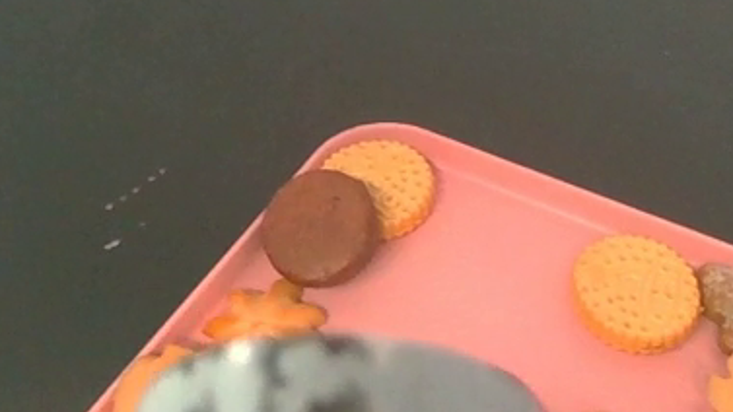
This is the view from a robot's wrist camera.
The dark brown cookie at (321, 226) has a depth from the camera of 0.309 m.
Measured across, the orange cookie at (636, 294) comes to 0.045 m.
The 3D distance between the pink tray at (465, 286) and the dark brown cookie at (321, 226) comes to 0.059 m.
The real-world width of the dark brown cookie at (321, 226) is close to 0.044 m.
The estimated depth of the pink tray at (465, 286) from the camera is 0.317 m.
